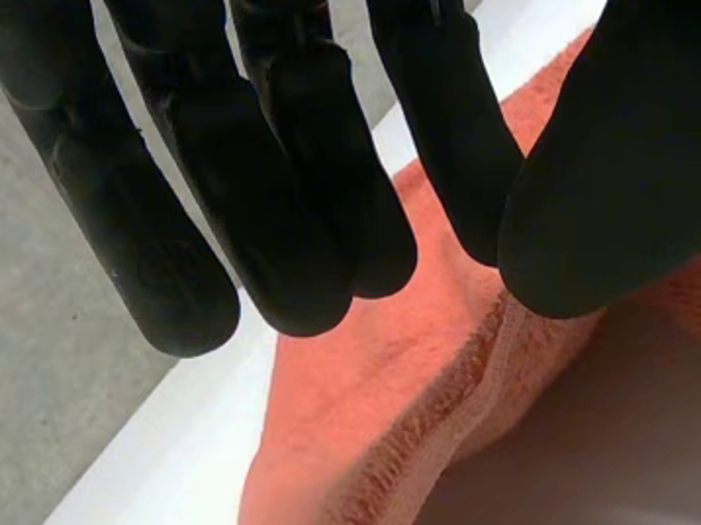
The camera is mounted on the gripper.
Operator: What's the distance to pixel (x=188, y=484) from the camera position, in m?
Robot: 0.418 m
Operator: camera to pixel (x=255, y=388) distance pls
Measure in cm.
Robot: 45.3 cm
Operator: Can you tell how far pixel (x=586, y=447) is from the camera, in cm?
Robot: 20.9 cm
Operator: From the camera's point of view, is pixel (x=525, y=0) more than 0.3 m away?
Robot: yes
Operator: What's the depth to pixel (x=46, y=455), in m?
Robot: 0.605 m
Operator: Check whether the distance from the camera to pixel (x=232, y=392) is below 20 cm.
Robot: no
